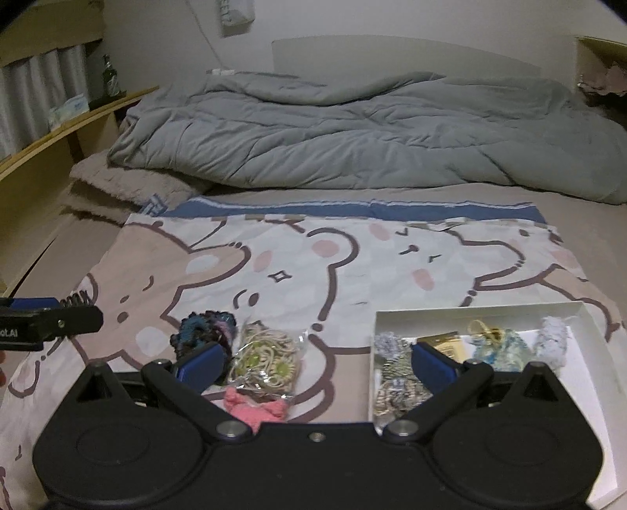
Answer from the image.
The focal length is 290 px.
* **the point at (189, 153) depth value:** 63.5 cm
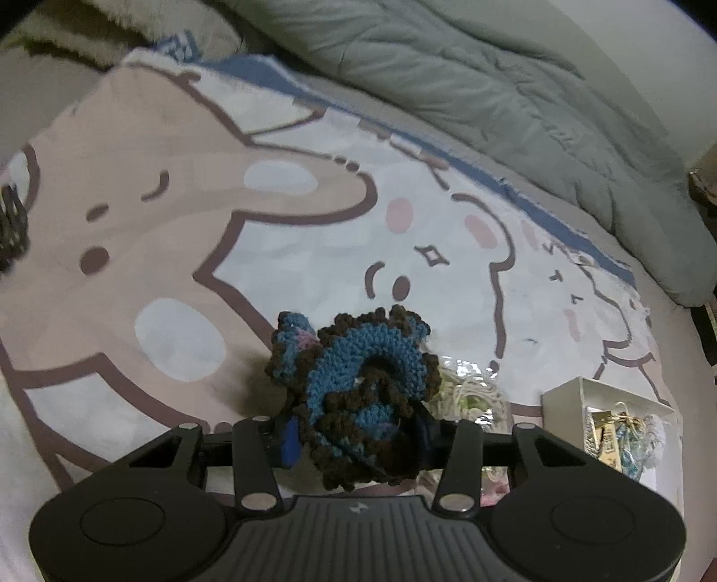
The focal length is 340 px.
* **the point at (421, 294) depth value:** 27.5 cm
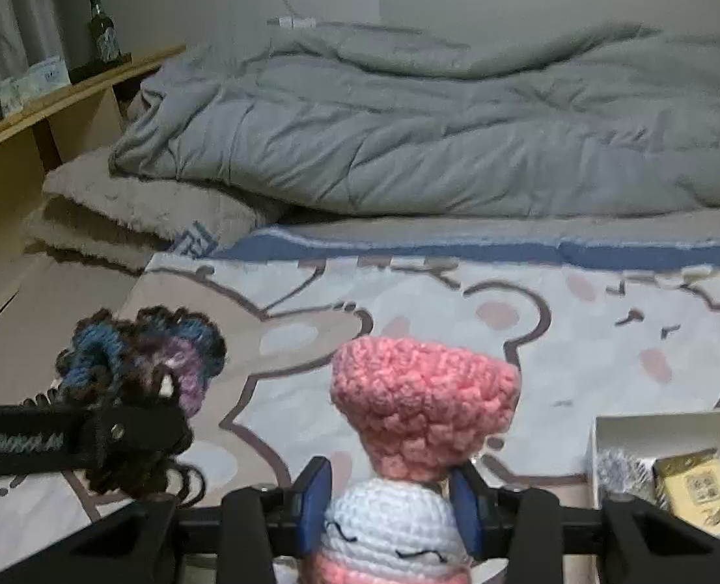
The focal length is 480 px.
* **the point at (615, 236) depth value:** 59.7 cm
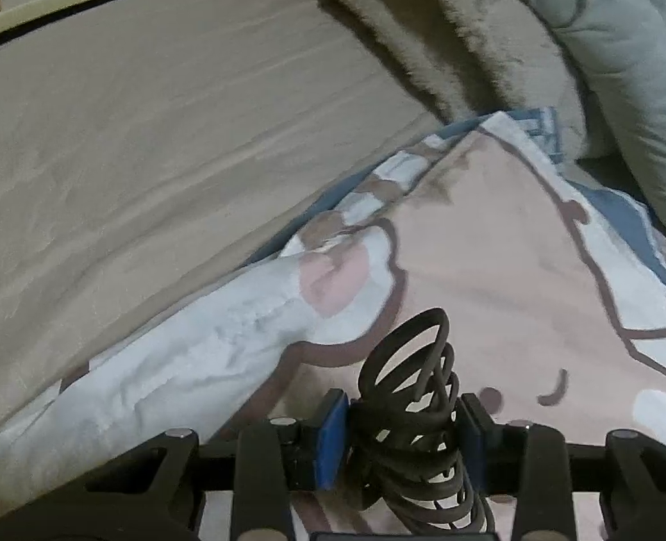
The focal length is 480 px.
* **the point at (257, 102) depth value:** 36.7 cm
